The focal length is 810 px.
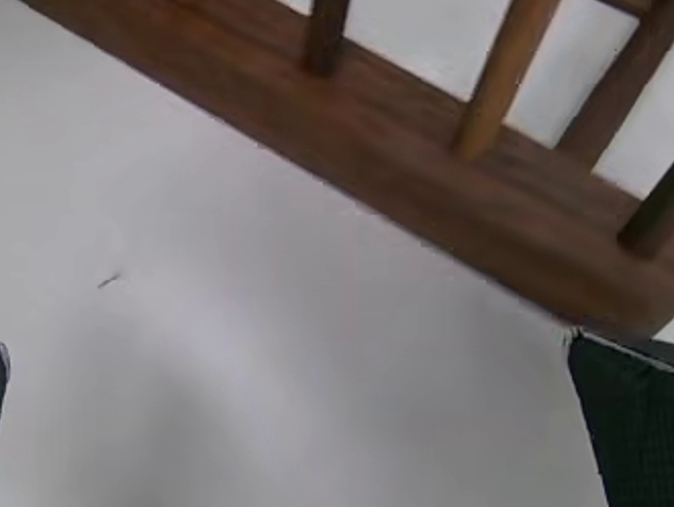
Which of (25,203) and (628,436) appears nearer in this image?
(628,436)

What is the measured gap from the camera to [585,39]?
0.756ft

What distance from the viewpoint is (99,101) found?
19.5 cm

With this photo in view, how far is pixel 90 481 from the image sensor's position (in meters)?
0.142

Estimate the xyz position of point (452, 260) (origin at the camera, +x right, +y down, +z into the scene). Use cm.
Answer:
(2.5, 0.2, 18.3)

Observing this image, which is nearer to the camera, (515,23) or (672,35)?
(515,23)

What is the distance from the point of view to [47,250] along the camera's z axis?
0.553ft

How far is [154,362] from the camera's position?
158 millimetres

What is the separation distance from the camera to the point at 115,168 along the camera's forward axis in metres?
0.184

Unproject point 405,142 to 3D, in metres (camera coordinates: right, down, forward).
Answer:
(0.014, -0.023, 0.178)

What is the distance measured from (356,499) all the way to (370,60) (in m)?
0.099

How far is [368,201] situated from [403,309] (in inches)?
1.08

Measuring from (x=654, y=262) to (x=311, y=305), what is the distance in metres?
0.068

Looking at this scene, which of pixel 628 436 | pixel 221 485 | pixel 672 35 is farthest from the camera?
pixel 672 35

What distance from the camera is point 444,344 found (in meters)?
0.170

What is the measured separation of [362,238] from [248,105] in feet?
0.134

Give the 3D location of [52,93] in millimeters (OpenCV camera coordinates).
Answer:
(-70, -40, 194)

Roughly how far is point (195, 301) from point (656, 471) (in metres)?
0.103

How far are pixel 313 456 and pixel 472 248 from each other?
58 mm

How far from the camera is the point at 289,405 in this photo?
15.7cm

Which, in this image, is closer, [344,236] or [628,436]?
[628,436]

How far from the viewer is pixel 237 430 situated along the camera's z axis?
6.01 inches

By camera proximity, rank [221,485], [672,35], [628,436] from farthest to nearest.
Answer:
1. [672,35]
2. [221,485]
3. [628,436]
